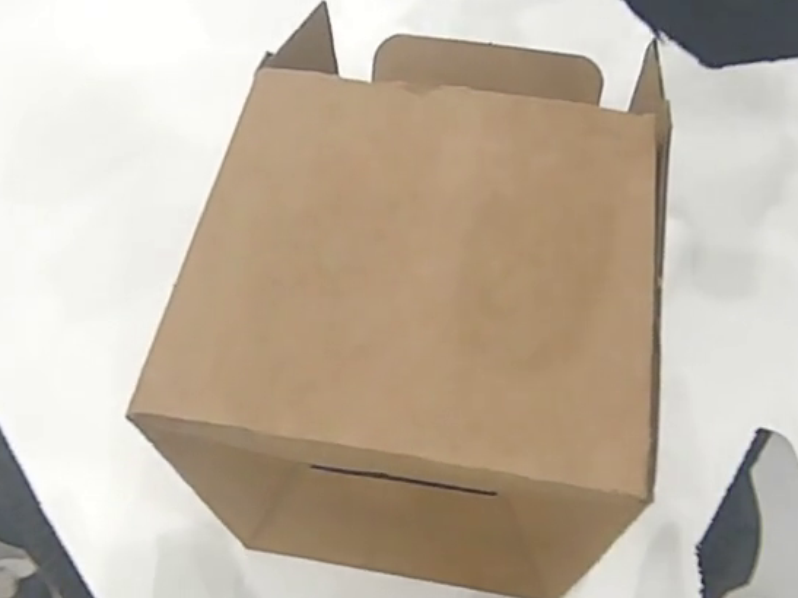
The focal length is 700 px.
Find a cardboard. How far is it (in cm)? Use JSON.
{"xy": [406, 360], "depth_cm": 10.7}
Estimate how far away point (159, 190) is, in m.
0.236
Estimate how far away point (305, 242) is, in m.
0.116
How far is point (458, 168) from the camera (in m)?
0.122
